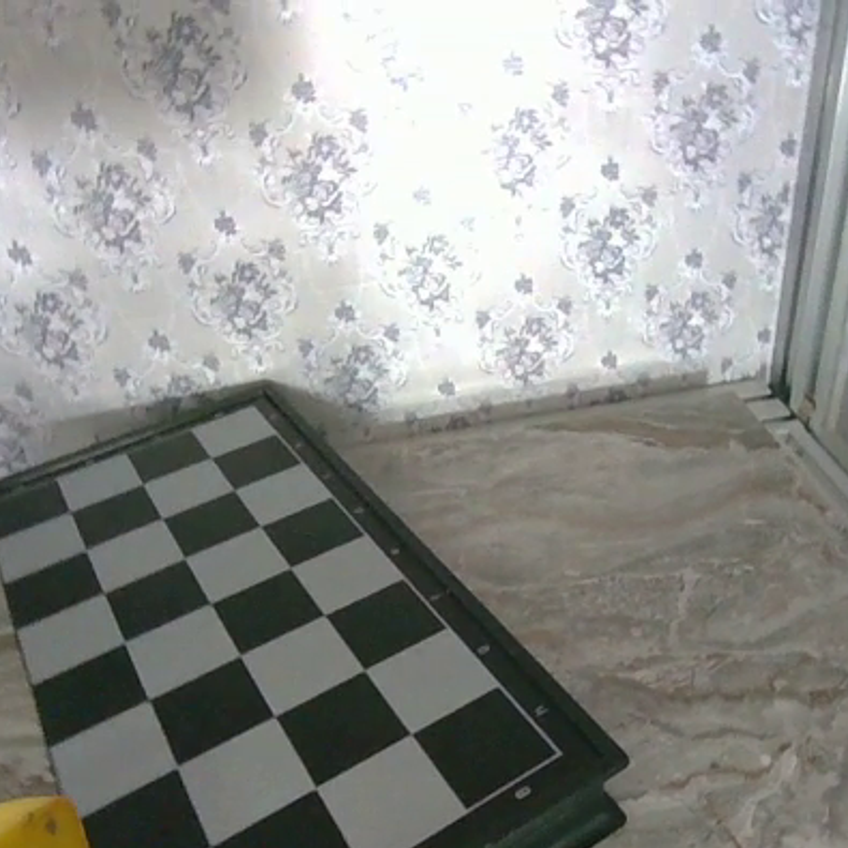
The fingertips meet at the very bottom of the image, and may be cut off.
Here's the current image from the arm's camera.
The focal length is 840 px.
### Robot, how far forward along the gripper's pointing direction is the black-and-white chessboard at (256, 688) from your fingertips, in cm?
Roughly 20.9 cm ahead of the tips.

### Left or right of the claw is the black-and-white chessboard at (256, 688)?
Left, no doubt.

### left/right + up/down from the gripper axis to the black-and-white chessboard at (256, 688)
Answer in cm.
It's 9.6 cm to the left and 13.7 cm down.

